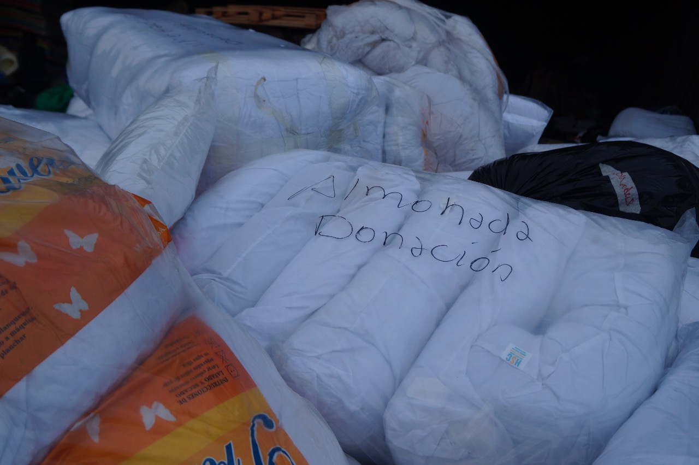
Please give distance of the wooden crate located at 267,15 from the pillow in plastic bag located at 202,404. Report lengths in cm. A rough figure will do.
247 cm
What's the depth to the wooden crate located at 267,15, in cm? A rough figure will do.
336 cm
For this photo, is the pillow in plastic bag located at 202,404 or the small white label tag located at 623,189 closer to the camera?
The pillow in plastic bag
Tell me if the white fabric bundle located at 245,85 is beyond 440 cm from the camera. Answer yes or no.
No
What distance separates the point at 225,224 from the camera, in cm? A rough figure will do.
161 cm
camera to the point at 656,293 distance pls
Report lengths in cm. A rough figure will do.
141 cm
How far does the camera sit from the point at 644,384, in cm? A rough figure will do.
135 cm
In this picture, how far from the camera is the point at 578,299, in cm? A rough figure will do.
142 cm
